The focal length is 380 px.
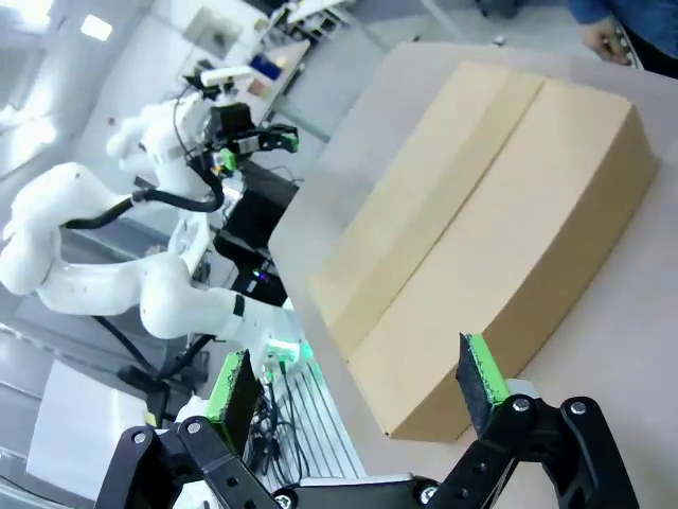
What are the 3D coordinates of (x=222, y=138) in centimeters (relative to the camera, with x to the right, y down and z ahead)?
(-18.7, -18.8, 55.1)

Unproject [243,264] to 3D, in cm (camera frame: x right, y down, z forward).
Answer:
(-42.4, 1.5, 157.2)

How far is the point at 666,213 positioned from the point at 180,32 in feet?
10.12

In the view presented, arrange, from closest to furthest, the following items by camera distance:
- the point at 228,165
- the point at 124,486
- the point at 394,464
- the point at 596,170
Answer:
the point at 124,486, the point at 596,170, the point at 394,464, the point at 228,165

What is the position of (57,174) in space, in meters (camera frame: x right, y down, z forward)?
(-0.486, -0.147, 0.510)

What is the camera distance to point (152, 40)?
7.609 ft

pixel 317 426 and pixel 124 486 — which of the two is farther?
pixel 317 426

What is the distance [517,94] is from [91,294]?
0.71 meters

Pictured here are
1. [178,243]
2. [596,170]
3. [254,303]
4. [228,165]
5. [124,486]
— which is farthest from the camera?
[178,243]

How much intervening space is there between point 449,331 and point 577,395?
0.13m

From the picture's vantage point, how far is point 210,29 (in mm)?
2408

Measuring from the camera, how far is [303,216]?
820mm

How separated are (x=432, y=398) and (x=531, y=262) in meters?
0.13

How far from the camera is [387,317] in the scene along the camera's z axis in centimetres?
36.0

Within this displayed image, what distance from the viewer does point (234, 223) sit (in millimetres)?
1433

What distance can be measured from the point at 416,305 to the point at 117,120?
3171 millimetres

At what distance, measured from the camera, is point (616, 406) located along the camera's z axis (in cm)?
24.6

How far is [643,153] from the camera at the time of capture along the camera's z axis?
26.2 centimetres

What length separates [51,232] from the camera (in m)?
0.53

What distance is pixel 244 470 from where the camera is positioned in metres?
0.08

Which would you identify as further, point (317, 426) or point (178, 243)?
point (178, 243)

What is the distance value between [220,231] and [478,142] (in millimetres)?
1277

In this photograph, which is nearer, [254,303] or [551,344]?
[551,344]
